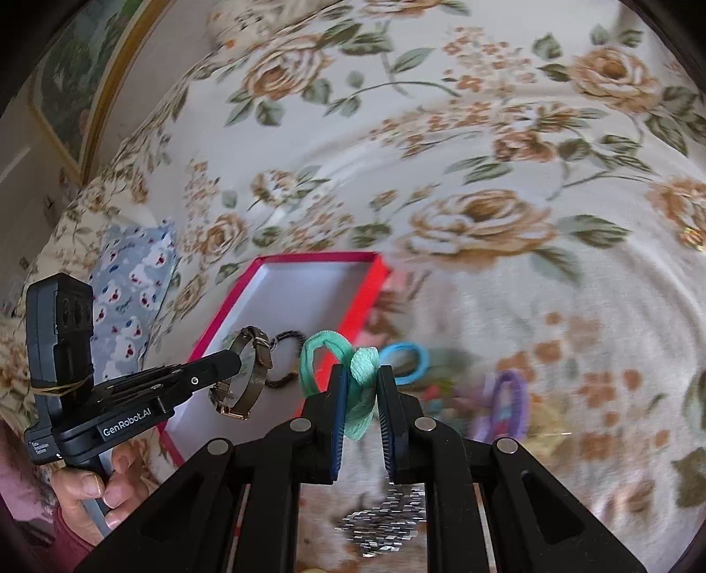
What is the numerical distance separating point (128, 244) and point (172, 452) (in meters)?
0.671

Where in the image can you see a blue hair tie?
(408, 359)

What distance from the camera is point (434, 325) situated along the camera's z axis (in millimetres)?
203

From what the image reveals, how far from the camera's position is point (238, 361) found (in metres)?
0.182

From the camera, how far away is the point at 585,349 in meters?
0.125

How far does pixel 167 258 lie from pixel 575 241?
87.9 cm

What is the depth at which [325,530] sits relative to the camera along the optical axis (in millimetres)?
136

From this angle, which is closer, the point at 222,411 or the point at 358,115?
the point at 222,411

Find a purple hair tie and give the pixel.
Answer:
(507, 402)

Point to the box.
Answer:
(353, 303)

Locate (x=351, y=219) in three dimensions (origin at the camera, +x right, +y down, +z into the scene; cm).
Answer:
(-0.9, -11.1, 35.2)

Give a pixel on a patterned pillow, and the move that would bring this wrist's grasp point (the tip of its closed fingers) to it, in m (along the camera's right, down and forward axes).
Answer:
[131, 281], offset (-0.615, -0.092, 0.416)

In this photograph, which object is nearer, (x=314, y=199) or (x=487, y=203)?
(x=487, y=203)

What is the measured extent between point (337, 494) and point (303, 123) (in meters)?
0.522

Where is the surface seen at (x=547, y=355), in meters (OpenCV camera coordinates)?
(0.120, 0.034, 0.140)

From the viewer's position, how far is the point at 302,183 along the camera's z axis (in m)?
0.475

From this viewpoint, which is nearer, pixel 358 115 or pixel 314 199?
pixel 358 115

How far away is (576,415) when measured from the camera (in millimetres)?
109

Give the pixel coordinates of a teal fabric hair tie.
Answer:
(357, 388)

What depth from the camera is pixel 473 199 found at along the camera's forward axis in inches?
9.85

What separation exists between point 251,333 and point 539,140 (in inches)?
15.40

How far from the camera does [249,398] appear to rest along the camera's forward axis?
0.472 ft
